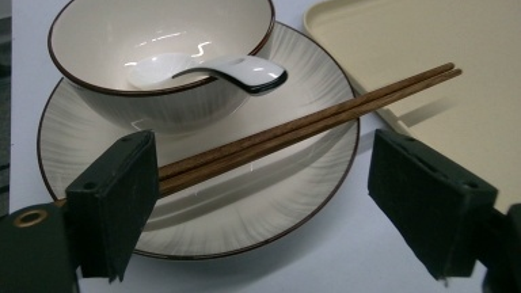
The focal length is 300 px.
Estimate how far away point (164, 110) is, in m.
0.13
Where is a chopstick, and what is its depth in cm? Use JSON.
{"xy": [198, 167], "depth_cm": 12.8}
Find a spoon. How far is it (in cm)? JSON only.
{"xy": [254, 72], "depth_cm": 10.1}
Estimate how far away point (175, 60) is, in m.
0.20
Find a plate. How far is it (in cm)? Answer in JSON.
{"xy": [228, 215], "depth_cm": 15.5}
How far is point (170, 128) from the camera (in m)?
0.14
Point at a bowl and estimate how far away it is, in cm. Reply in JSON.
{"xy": [196, 11], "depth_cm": 19.5}
